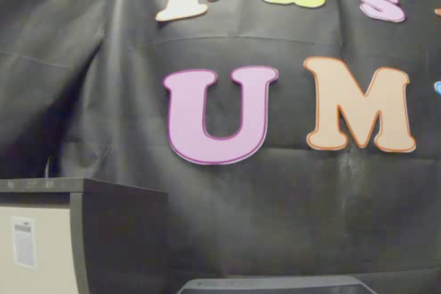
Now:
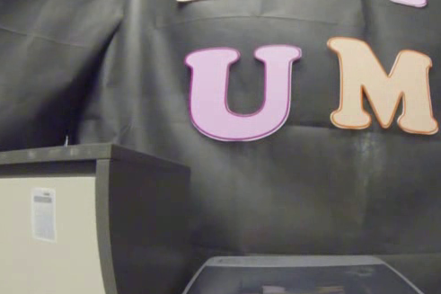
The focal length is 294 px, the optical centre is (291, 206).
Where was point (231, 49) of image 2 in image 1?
[208, 71]
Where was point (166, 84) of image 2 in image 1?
[146, 107]
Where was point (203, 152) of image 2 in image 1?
[182, 175]
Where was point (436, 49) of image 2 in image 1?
[414, 65]
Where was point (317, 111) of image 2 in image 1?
[294, 132]
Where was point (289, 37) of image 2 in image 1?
[266, 57]
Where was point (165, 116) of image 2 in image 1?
[145, 139]
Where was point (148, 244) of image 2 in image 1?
[125, 270]
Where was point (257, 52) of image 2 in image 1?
[234, 74]
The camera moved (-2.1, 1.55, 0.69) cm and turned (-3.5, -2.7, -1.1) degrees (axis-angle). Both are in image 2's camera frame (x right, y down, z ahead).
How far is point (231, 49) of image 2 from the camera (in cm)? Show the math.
In image 1: (208, 71)
Lens distortion: too large to triangulate
Depth ≈ 67.6 cm
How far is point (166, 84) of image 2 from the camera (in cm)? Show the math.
In image 1: (146, 107)
Lens distortion: too large to triangulate
Depth ≈ 68.5 cm
